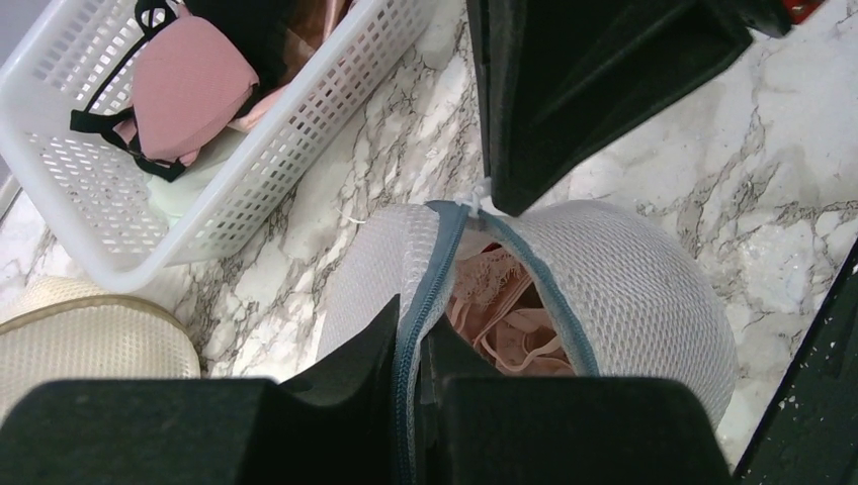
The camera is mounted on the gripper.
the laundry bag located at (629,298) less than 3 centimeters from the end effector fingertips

Nope.

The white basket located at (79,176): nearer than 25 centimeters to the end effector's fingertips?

Nope.

